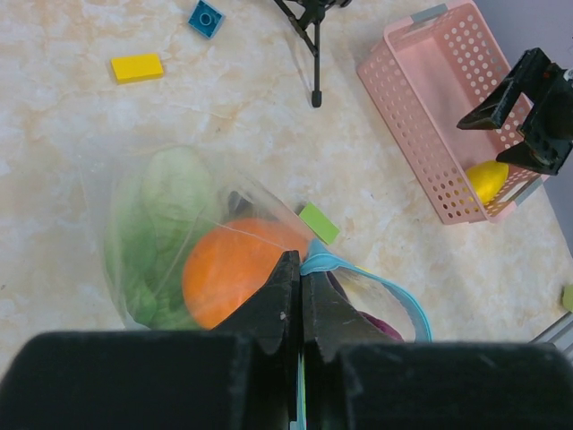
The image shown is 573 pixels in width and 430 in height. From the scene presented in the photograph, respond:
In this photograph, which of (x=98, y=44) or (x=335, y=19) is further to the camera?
(x=335, y=19)

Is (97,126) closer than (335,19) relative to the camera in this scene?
Yes

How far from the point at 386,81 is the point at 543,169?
244mm

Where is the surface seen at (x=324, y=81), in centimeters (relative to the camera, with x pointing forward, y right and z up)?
(53.9, 5.4, 18.6)

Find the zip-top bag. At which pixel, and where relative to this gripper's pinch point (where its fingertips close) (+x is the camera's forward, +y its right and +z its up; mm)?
[149, 235], offset (236, -140, -1)

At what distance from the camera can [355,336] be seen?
7.7 cm

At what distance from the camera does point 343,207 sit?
50.9 centimetres

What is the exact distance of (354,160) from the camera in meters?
0.53

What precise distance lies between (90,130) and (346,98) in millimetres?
331

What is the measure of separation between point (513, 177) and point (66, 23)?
2.085ft

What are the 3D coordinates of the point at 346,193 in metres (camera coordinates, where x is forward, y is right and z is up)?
(0.516, 0.081, 0.029)

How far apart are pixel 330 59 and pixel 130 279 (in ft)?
1.30

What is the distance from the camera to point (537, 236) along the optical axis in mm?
653

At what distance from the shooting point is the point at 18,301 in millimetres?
356

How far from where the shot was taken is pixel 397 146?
0.57 metres

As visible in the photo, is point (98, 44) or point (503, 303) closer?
point (98, 44)

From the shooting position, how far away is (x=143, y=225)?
1.269ft

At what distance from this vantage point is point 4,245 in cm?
36.0

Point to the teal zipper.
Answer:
(323, 261)
